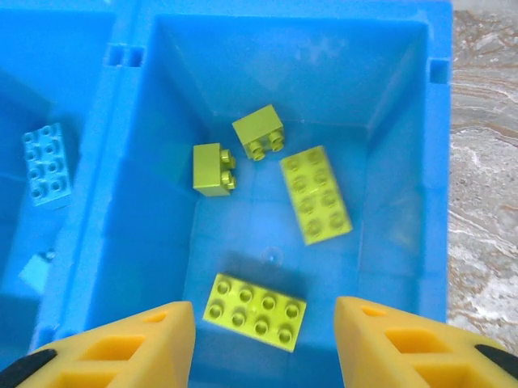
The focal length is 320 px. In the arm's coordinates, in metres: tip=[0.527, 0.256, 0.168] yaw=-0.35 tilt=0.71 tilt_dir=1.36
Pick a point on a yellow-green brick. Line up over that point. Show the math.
Yellow-green brick: pixel (255, 312)
Where the gripper would land: (284, 294)
Gap right in the picture ≈ -0.020 m
Gap up in the picture ≈ -0.012 m
Picture right, in the arm's axes = (cos(yaw), sin(yaw)) = (cos(-0.35), sin(-0.35)) = (0.939, -0.343)
Picture up, in the arm's axes = (-sin(yaw), cos(yaw)) = (0.343, 0.939)
Move = gap right * picture right + gap up * picture up = -0.020 * (0.939, -0.343) + (-0.012) * (0.343, 0.939) = (-0.023, -0.004) m
New position = tip + move = (0.527, 0.256) + (-0.023, -0.004) = (0.504, 0.252) m
Length of the move = sqrt((-0.023)^2 + (-0.004)^2) = 0.023 m
Already lined up (within 0.02 m)? 0.023 >= 0.02, so no
